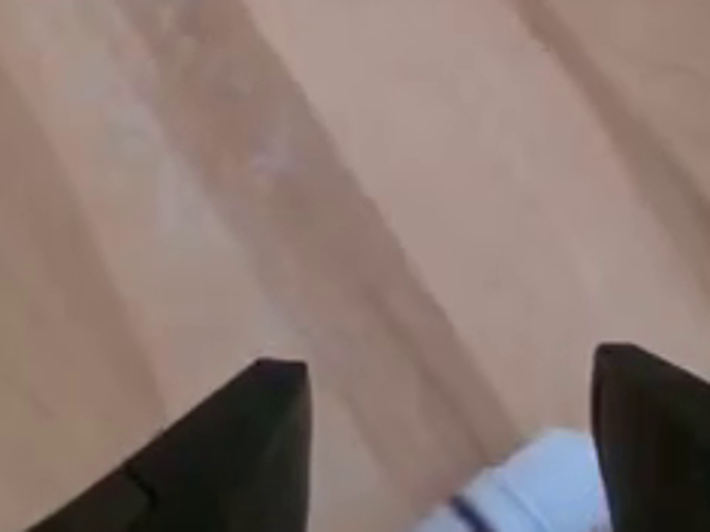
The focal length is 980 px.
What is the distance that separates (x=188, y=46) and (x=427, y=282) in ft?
0.217

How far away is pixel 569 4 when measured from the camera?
0.573 feet

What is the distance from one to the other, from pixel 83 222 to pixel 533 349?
8.2 centimetres

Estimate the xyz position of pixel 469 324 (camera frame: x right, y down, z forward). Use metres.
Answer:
(0.019, 0.009, 0.159)

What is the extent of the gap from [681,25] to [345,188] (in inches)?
2.60

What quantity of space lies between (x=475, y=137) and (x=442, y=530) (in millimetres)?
69

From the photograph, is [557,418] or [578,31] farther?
[578,31]

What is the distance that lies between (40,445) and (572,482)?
3.41 inches

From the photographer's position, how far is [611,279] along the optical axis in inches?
6.21

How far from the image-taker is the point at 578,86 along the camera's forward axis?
0.555ft

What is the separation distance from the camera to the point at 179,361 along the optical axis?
165mm

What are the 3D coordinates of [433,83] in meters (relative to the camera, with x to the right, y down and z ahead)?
(0.014, -0.033, 0.174)

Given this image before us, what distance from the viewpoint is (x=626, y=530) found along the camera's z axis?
0.324ft

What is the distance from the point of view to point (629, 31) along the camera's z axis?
171 mm

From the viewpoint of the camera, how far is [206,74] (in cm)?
18.2

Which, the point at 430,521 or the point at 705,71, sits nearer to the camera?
the point at 430,521

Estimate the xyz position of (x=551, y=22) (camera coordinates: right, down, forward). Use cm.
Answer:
(3.6, -4.4, 17.4)

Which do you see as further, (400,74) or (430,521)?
(400,74)

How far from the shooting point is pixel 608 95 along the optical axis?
0.168 m

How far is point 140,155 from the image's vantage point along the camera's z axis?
179mm

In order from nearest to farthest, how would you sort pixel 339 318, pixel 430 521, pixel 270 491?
1. pixel 270 491
2. pixel 430 521
3. pixel 339 318

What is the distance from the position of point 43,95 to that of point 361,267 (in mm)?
72

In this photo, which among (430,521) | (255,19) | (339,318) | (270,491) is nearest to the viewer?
(270,491)
